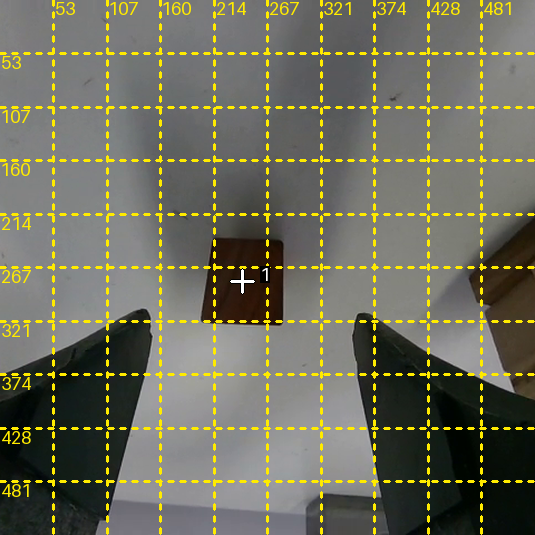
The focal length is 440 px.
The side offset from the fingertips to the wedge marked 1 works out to 0.004 m left.
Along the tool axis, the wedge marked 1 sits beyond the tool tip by 0.021 m.
